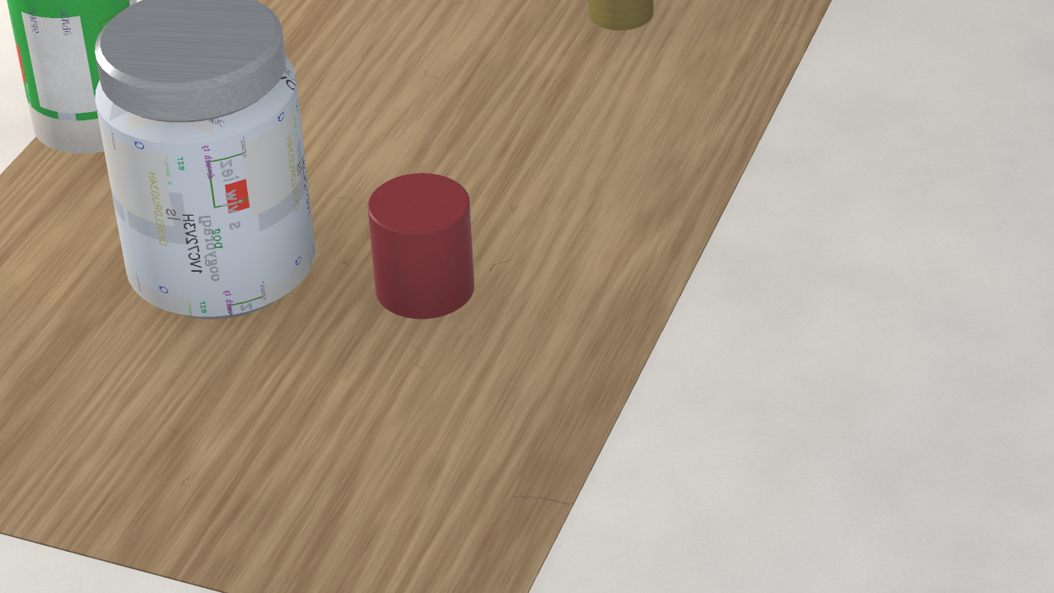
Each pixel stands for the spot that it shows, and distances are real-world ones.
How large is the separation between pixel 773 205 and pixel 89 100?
9.99 inches

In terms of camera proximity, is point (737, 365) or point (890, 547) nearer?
point (890, 547)

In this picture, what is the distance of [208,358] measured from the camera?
75.2 cm

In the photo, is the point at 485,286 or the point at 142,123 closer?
the point at 142,123

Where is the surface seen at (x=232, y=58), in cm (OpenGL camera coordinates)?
(-9.3, 7.5, -71.6)

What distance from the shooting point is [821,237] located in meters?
0.79

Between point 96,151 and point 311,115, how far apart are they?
8.2cm

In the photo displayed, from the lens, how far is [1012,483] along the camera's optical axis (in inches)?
27.34

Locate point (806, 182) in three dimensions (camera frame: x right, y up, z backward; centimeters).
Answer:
(10.1, 4.1, -82.0)

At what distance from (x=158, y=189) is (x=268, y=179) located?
3.6cm

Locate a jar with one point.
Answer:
[204, 155]

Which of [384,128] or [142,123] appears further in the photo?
[384,128]

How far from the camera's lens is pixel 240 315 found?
2.521ft

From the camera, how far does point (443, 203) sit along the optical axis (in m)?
0.75

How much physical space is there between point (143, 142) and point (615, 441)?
0.18 metres

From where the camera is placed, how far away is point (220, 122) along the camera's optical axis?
2.352 feet

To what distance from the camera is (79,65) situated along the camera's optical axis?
0.82 metres

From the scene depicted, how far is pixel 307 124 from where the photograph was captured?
857 millimetres
